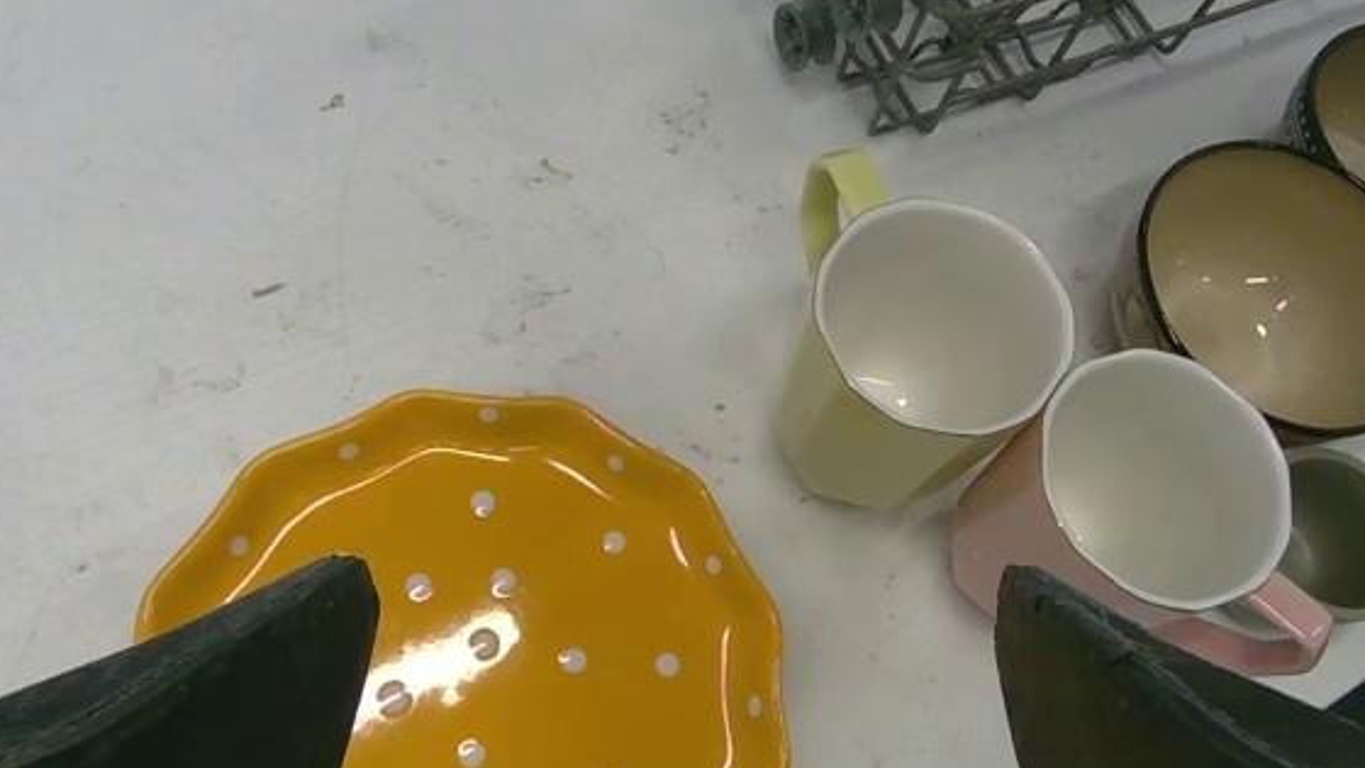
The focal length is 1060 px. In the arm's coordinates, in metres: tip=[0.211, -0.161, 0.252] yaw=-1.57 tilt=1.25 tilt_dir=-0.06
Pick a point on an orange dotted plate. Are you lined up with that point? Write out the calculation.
Orange dotted plate: pixel (569, 739)
Going straight down, the gripper lands at: (602, 734)
Gap right in the image ≈ -0.010 m
Gap up in the image ≈ -0.002 m
Image right, in the arm's axes = (cos(yaw), sin(yaw)) = (cos(-1.57), sin(-1.57)) = (0.001, -1.000)
Image up, in the arm's axes = (-sin(yaw), cos(yaw)) = (1.000, 0.001)
Move = gap right × image right + gap up × image up = -0.010 × (0.001, -1.000) + (-0.002) × (1.000, 0.001) = (-0.002, 0.010) m
Goal = tip + move = (0.211, -0.161) + (-0.002, 0.010) = (0.209, -0.151) m
Length of the move = √((-0.002)² + 0.010²) = 0.010 m
Lined up (within 0.02 m)? 0.010 < 0.02, so yes
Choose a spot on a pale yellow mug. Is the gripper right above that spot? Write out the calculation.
Pale yellow mug: pixel (934, 344)
Going straight down, the gripper lands at: (602, 734)
Gap right in the image ≈ 0.103 m
Gap up in the image ≈ 0.125 m
Image right, in the arm's axes = (cos(yaw), sin(yaw)) = (cos(-1.57), sin(-1.57)) = (0.001, -1.000)
Image up, in the arm's axes = (-sin(yaw), cos(yaw)) = (1.000, 0.001)
Move = gap right × image right + gap up × image up = 0.103 × (0.001, -1.000) + 0.125 × (1.000, 0.001) = (0.125, -0.103) m
Goal = tip + move = (0.211, -0.161) + (0.125, -0.103) = (0.336, -0.264) m
Length of the move = √(0.125² + (-0.103)²) = 0.162 m
Lined up (within 0.02 m)? 0.162 ≥ 0.02, so no
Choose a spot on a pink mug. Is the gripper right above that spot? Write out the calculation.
Pink mug: pixel (1129, 498)
Going straight down, the gripper lands at: (602, 734)
Gap right in the image ≈ 0.170 m
Gap up in the image ≈ 0.077 m
Image right, in the arm's axes = (cos(yaw), sin(yaw)) = (cos(-1.57), sin(-1.57)) = (0.001, -1.000)
Image up, in the arm's axes = (-sin(yaw), cos(yaw)) = (1.000, 0.001)
Move = gap right × image right + gap up × image up = 0.170 × (0.001, -1.000) + 0.077 × (1.000, 0.001) = (0.077, -0.170) m
Goal = tip + move = (0.211, -0.161) + (0.077, -0.170) = (0.288, -0.331) m
Length of the move = √(0.077² + (-0.170)²) = 0.187 m
Lined up (within 0.02 m)? 0.187 ≥ 0.02, so no
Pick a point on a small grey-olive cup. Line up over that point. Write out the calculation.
Small grey-olive cup: pixel (1351, 557)
Going straight down, the gripper lands at: (602, 734)
Gap right in the image ≈ 0.292 m
Gap up in the image ≈ 0.076 m
Image right, in the arm's axes = (cos(yaw), sin(yaw)) = (cos(-1.57), sin(-1.57)) = (0.001, -1.000)
Image up, in the arm's axes = (-sin(yaw), cos(yaw)) = (1.000, 0.001)
Move = gap right × image right + gap up × image up = 0.292 × (0.001, -1.000) + 0.076 × (1.000, 0.001) = (0.076, -0.292) m
Goal = tip + move = (0.211, -0.161) + (0.076, -0.292) = (0.287, -0.453) m
Length of the move = √(0.076² + (-0.292)²) = 0.302 m
Already lined up (within 0.02 m)? 0.302 ≥ 0.02, so no
